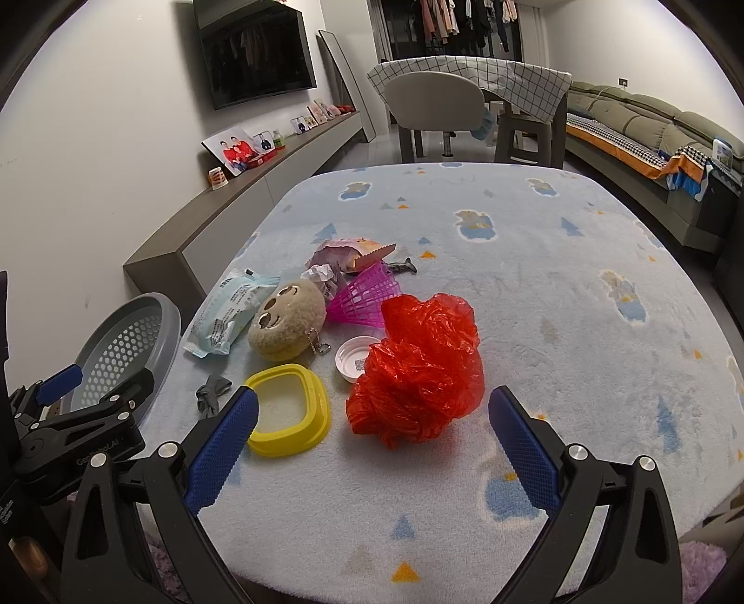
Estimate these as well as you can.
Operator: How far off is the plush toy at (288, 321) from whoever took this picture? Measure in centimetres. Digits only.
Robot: 21.1
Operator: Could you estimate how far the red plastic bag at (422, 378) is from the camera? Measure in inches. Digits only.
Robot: 5.8
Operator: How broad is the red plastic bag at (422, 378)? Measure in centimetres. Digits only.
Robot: 6.8
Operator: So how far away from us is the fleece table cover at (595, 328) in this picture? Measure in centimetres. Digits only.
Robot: 20.8
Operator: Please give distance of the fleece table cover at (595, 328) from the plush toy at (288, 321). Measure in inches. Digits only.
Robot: 10.7
